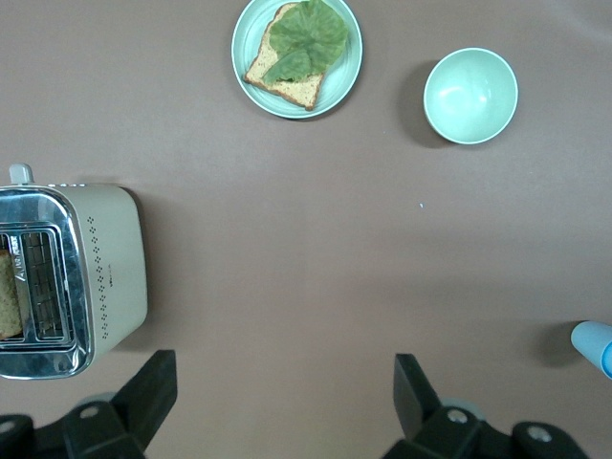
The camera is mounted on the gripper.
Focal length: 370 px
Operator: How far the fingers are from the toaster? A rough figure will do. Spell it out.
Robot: Four hundred eleven millimetres.
